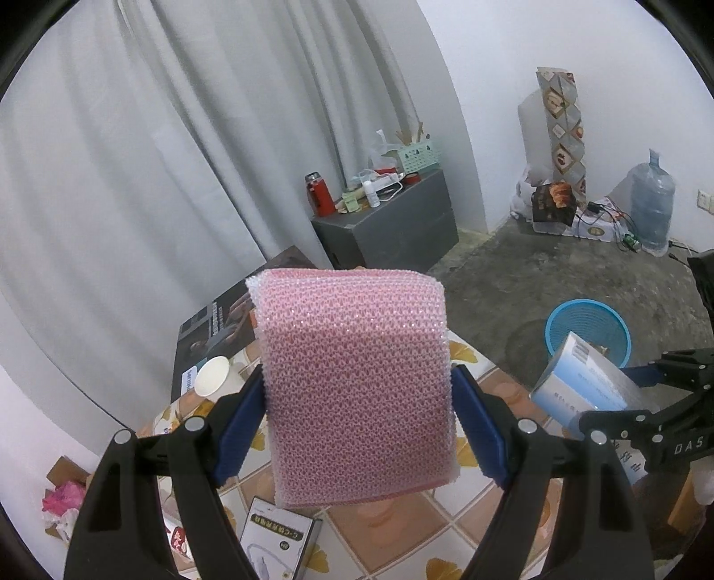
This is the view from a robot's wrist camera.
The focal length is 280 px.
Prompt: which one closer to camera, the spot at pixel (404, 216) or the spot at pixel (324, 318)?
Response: spot at pixel (324, 318)

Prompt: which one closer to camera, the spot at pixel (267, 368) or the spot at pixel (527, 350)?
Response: spot at pixel (267, 368)

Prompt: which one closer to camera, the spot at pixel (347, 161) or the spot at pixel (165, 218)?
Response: spot at pixel (165, 218)

